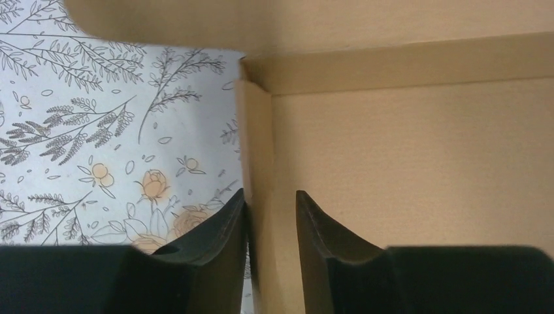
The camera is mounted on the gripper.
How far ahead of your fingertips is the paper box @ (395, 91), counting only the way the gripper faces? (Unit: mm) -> 61
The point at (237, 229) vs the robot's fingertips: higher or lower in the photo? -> lower
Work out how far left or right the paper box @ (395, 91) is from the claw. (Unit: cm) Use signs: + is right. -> 7.4
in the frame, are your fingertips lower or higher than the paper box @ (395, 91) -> lower
